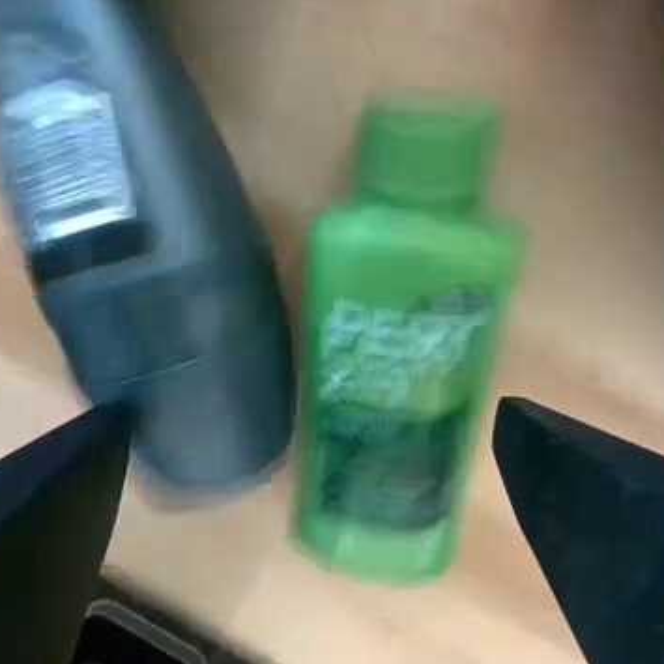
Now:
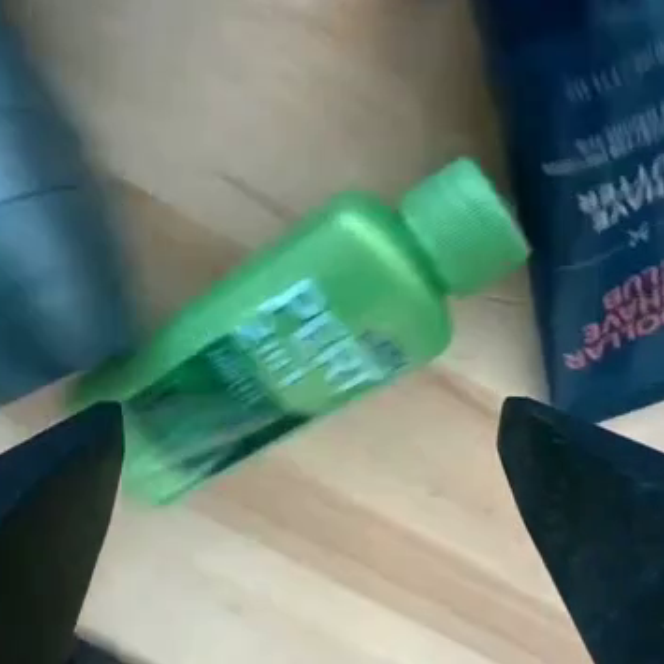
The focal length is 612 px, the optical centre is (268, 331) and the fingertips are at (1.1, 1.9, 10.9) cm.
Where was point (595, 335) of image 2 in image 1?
out of view
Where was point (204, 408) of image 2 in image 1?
[366, 466]
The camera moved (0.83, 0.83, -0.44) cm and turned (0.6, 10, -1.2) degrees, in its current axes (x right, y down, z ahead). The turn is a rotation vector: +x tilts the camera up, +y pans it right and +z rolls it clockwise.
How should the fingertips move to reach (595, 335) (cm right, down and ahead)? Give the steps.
Match in image 1: out of view, so can't triangulate
Depth by eye ≈ 12.1 cm
Right of the camera = (x - centre x) * depth / focal length = (595 - 268) * 12.1 / 612 = 6.5 cm
Down from the camera = (y - centre y) * depth / focal length = (335 - 331) * 12.1 / 612 = 0.1 cm
Offset = (right, down, depth) - fingertips = (6.5, 0.1, 12.1) - (1.1, 1.9, 10.9) = (5.4, -1.8, 1.2) cm
Is that point where the fingertips would close? no
